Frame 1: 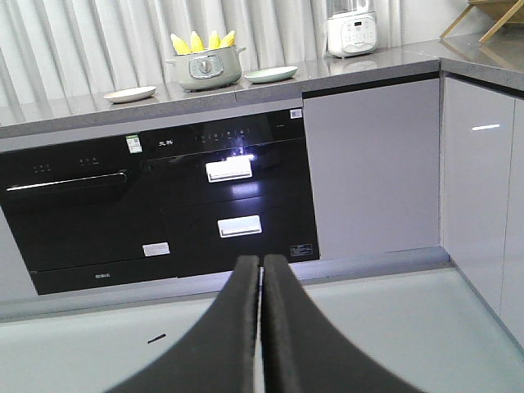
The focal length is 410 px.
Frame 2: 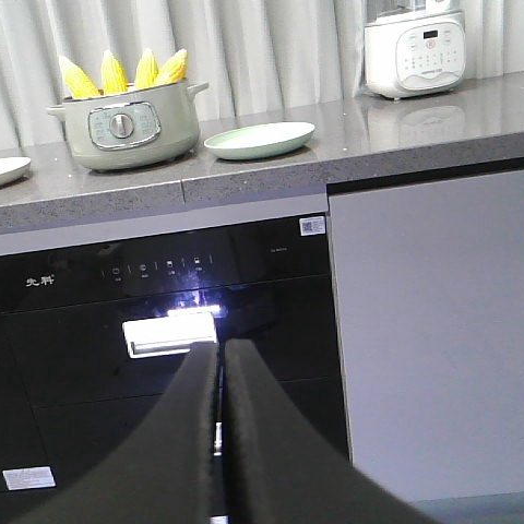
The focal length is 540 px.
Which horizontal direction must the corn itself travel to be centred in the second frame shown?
right
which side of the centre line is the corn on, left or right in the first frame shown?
left
